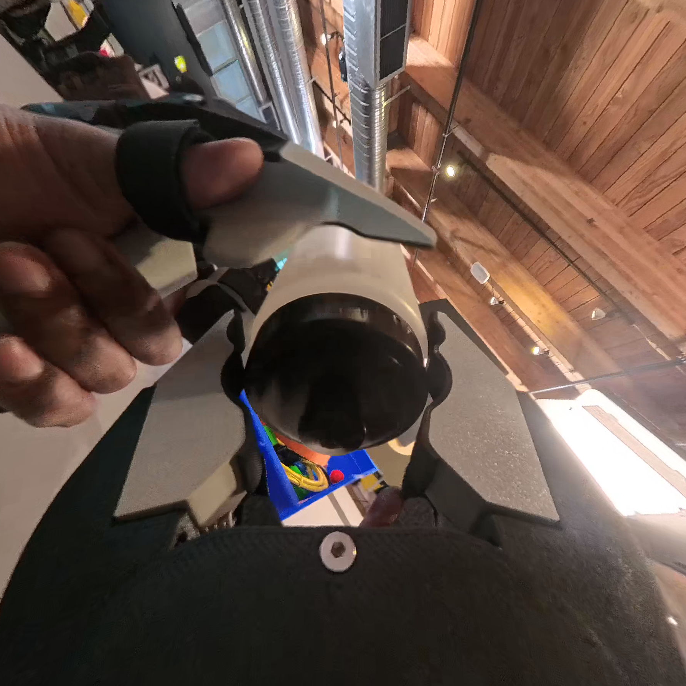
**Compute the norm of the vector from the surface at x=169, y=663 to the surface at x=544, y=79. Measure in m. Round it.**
About 3.4 meters

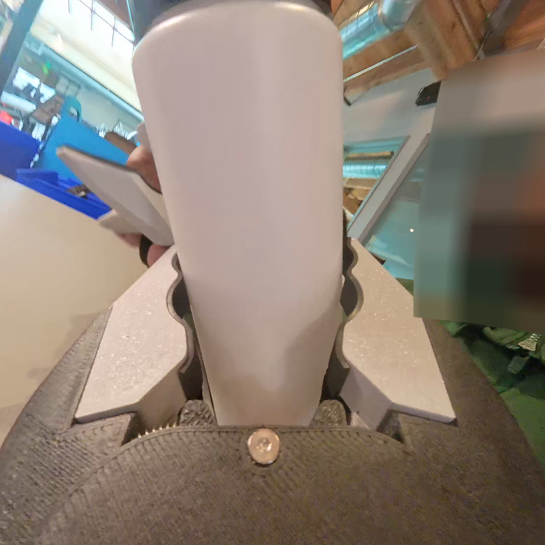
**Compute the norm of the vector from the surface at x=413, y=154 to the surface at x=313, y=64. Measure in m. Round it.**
About 2.6 meters

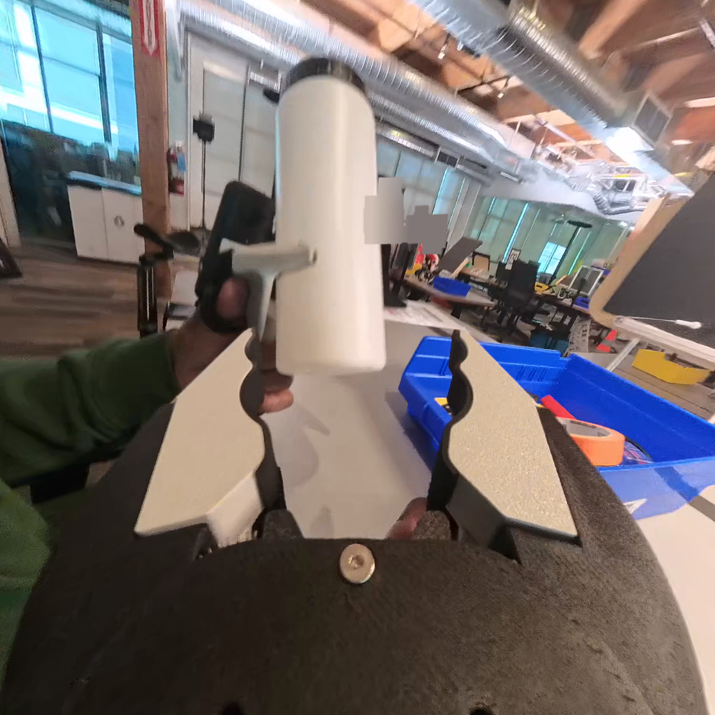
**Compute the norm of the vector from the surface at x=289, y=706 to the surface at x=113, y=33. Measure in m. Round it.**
About 5.8 meters

